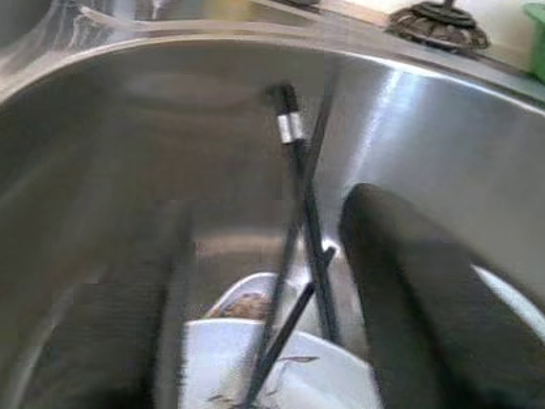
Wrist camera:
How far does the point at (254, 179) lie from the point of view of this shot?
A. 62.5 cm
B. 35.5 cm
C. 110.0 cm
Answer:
B
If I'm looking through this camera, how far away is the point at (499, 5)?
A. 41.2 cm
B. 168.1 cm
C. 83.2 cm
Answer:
A
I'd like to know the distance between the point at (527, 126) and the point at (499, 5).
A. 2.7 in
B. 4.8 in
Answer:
B
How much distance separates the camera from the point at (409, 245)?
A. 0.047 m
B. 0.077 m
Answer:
B
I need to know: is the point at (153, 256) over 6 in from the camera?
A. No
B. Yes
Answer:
A
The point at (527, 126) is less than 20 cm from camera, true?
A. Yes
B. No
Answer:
B
